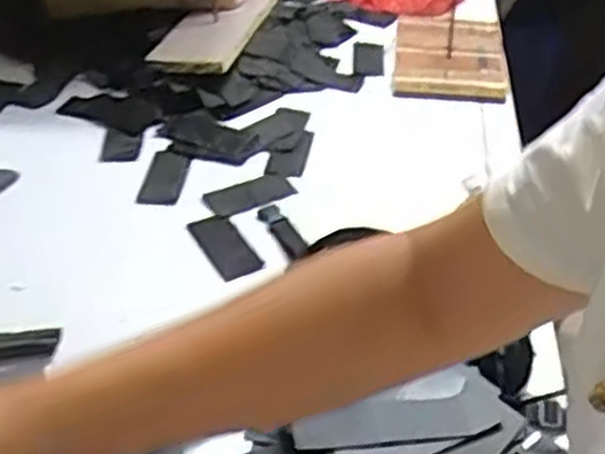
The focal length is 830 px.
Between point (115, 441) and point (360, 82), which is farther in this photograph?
point (360, 82)

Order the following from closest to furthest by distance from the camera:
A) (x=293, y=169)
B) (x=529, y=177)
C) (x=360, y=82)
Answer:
(x=529, y=177) → (x=293, y=169) → (x=360, y=82)

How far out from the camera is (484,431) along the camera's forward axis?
70.2cm

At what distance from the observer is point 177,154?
1191 millimetres

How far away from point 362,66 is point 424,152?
0.819 feet

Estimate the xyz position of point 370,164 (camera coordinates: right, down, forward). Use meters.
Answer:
(0.099, -0.090, 1.187)

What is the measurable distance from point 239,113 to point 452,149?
13.01 inches

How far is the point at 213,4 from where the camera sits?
1448 mm

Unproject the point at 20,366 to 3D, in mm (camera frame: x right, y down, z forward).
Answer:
(-293, 145, 883)

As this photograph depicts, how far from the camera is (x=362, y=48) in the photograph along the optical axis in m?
1.435

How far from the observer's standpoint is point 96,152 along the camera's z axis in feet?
3.949

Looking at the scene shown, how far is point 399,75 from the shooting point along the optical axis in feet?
4.441

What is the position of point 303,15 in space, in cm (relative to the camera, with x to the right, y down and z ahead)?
(0.1, -38.8, 150.8)

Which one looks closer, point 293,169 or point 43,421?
point 43,421

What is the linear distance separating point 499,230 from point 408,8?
1228mm

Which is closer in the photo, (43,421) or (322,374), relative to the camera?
(43,421)

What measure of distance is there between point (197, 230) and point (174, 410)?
2.113 feet

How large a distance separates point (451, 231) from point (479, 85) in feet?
3.076

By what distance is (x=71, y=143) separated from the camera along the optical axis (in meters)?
1.210

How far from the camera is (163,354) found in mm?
410

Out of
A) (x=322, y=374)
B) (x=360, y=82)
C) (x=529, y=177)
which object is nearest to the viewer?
(x=529, y=177)

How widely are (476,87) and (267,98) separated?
342 millimetres

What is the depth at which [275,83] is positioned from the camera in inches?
50.82
